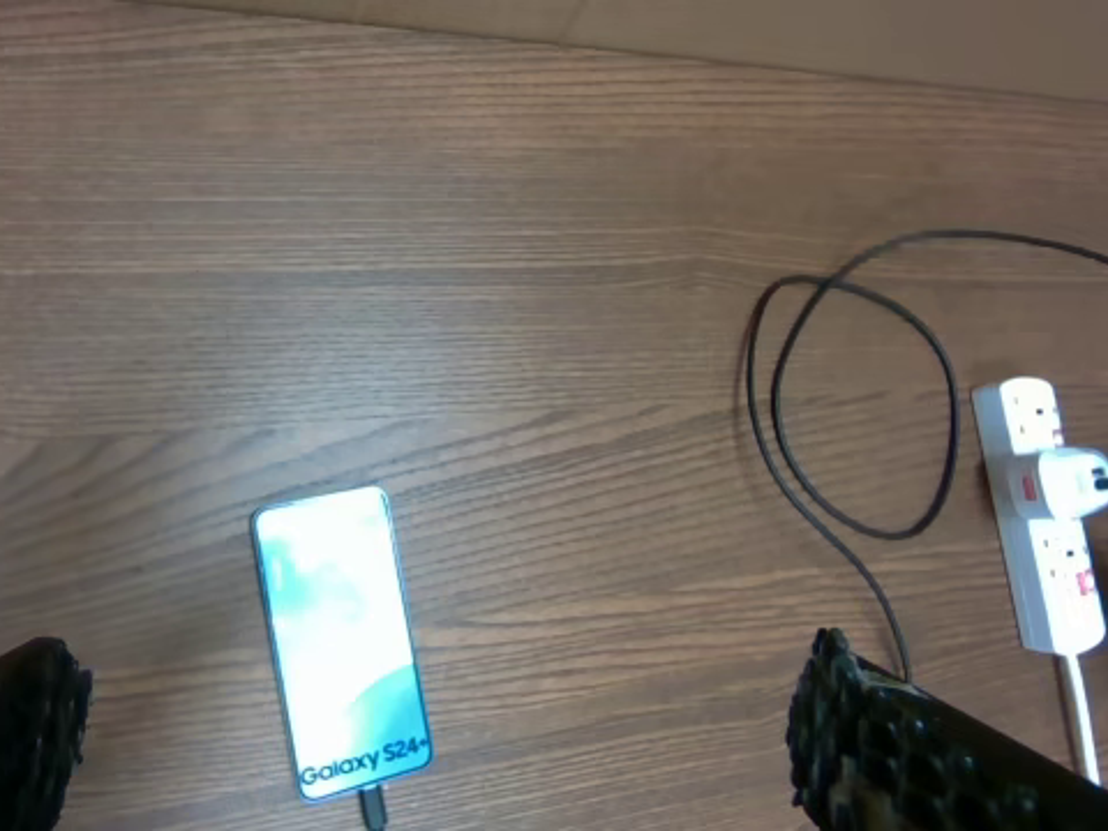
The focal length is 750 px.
How long is the phone at its longest point? I need it in mm.
about 158 mm
I'd like to know the width of the phone. I need it in mm.
about 74 mm
Estimate the distance between the camera and the phone. I need it in mm.
about 415 mm
